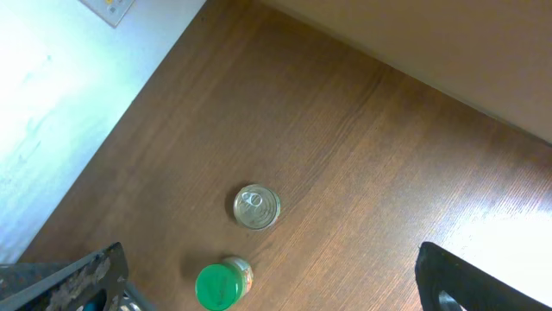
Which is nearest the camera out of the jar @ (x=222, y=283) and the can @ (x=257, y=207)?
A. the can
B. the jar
B
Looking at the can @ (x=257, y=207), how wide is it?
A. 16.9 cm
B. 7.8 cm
B
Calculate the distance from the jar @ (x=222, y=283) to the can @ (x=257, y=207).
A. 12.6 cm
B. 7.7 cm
A
